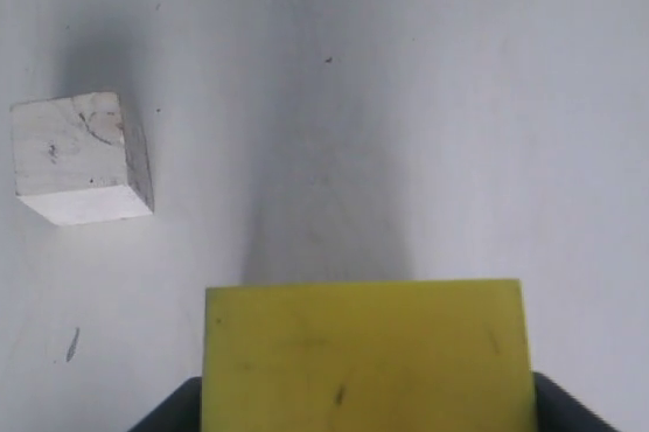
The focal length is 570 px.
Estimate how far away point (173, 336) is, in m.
0.246
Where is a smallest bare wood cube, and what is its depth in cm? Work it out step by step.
Pixel: (78, 146)
Endpoints: (72, 98), (88, 222)
Apparent span = √((88 − 72)² + (222 − 98)²) = 125 px
Real span ≈ 5.2 cm
Depth = focal length × real span / apparent span = 570 × 5.2 / 125 = 23.7 cm
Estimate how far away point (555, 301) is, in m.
0.266
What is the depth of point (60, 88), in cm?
27.1
